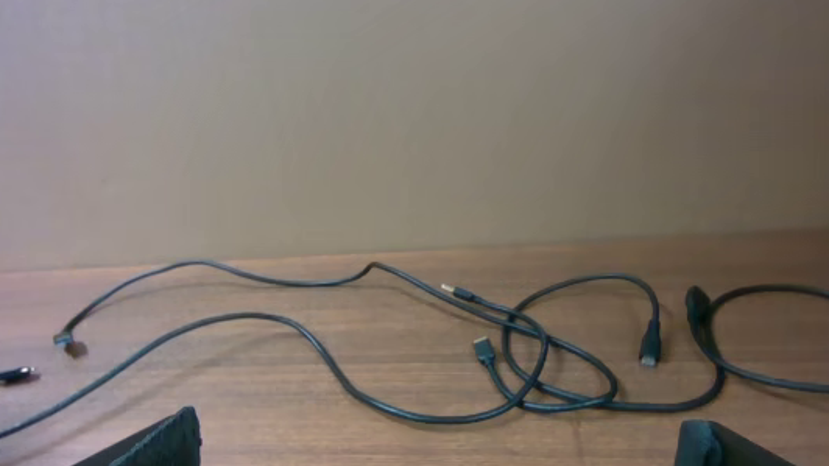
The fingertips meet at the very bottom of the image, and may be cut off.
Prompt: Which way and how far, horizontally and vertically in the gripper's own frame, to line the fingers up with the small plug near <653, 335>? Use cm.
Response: right by 16.9 / down by 15.8

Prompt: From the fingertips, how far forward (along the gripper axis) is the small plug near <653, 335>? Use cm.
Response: 28.0

